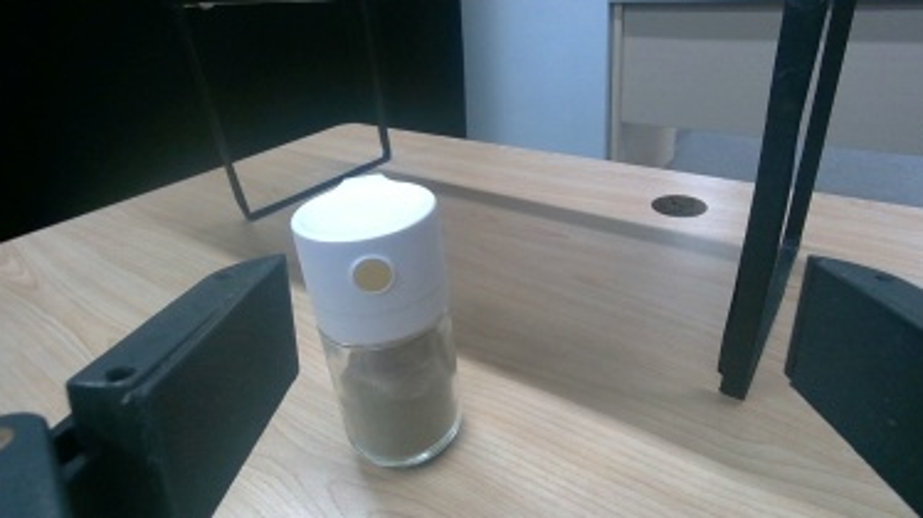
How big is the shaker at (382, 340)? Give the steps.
Physical size ≈ 17.5 cm
Endpoints: (359, 176), (400, 464)
Size in the image = √((400 − 359)² + (464 − 176)²) = 291 px
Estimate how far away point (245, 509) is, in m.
0.309
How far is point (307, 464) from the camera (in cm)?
33.6
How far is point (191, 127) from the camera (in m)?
1.161
